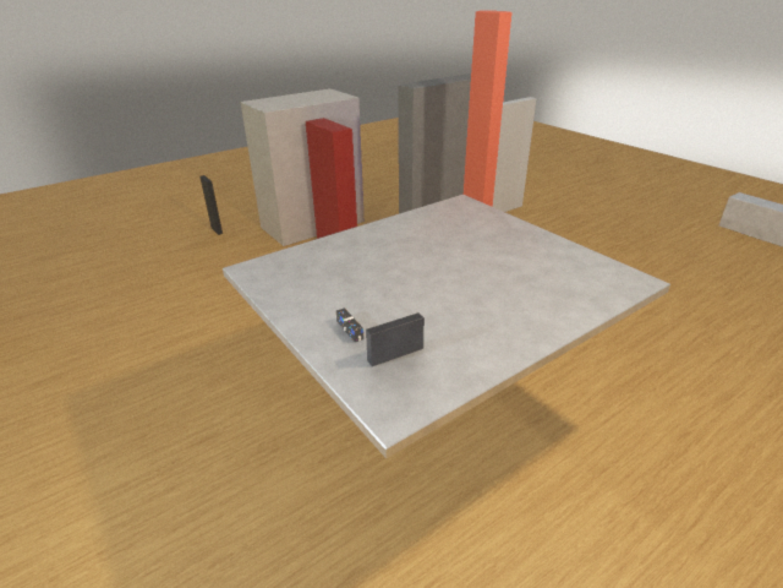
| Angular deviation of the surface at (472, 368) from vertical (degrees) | 90 |
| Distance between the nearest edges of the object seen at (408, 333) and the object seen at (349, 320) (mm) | 75 |
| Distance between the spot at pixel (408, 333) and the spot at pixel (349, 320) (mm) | 169 |
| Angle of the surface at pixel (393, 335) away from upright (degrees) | 1 |
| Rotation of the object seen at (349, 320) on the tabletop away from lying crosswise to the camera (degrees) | 60 |
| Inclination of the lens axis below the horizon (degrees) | 32 |
